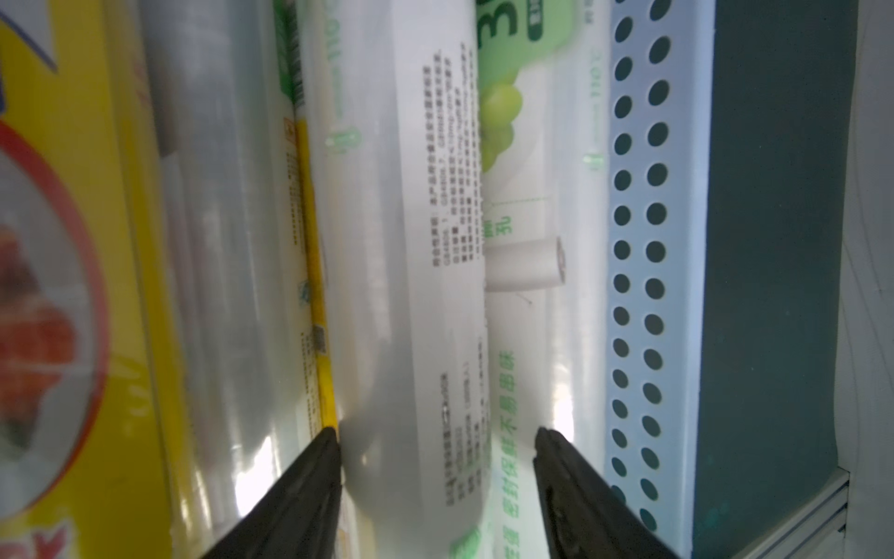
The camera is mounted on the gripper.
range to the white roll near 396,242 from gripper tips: 6.2 centimetres.
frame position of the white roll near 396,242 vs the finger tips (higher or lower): Higher.
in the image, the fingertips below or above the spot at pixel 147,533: Above.
